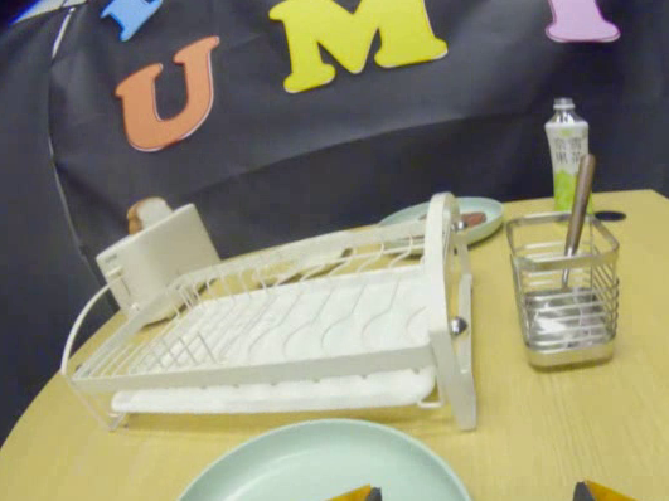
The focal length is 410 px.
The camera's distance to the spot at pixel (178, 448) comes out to twelve inches.
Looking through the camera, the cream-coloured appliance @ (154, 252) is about twenty-five inches away.
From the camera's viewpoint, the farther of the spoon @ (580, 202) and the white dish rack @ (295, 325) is the white dish rack.
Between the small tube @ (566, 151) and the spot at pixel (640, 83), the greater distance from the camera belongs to the spot at pixel (640, 83).
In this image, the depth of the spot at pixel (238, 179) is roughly thirty-six inches.
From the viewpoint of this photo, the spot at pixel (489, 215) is twenty-four inches away.
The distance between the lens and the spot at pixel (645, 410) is seven inches.
